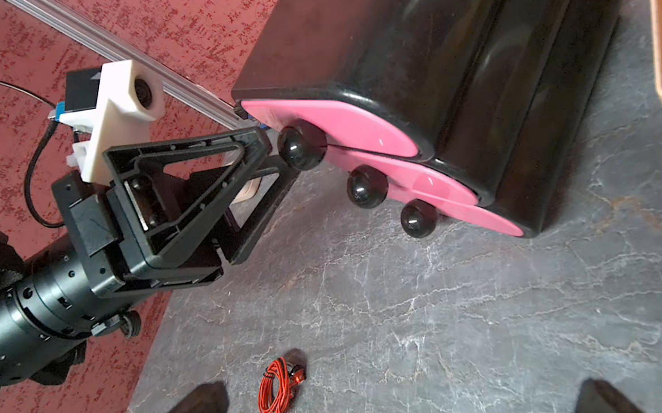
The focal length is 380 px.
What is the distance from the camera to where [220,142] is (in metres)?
0.227

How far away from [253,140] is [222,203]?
0.037 m

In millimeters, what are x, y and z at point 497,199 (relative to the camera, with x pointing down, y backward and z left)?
(-4, -222, -104)

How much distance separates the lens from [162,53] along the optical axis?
0.820 m

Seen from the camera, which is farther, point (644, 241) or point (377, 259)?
point (377, 259)

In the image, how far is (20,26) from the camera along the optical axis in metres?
0.750

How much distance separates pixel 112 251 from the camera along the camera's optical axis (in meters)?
0.217

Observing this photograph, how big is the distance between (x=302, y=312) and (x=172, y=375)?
313 mm

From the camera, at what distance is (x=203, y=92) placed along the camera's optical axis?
2.954ft

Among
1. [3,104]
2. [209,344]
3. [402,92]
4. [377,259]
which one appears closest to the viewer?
[402,92]

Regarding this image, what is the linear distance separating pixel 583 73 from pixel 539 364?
186mm

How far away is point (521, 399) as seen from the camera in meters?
0.229

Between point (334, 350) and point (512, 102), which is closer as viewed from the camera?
point (512, 102)

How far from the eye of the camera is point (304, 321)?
1.432 ft

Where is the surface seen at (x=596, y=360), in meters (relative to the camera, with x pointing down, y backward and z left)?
(0.084, -0.203, -0.155)

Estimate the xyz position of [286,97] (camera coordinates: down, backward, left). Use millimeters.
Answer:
(-60, -228, 24)

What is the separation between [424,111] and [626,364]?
172 mm

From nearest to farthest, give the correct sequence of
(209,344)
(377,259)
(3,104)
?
1. (377,259)
2. (209,344)
3. (3,104)

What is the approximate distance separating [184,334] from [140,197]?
1.667 feet

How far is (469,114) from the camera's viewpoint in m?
0.202

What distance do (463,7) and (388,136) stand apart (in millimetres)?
74

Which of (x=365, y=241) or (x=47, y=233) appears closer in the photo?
(x=365, y=241)

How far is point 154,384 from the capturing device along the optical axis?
0.682m
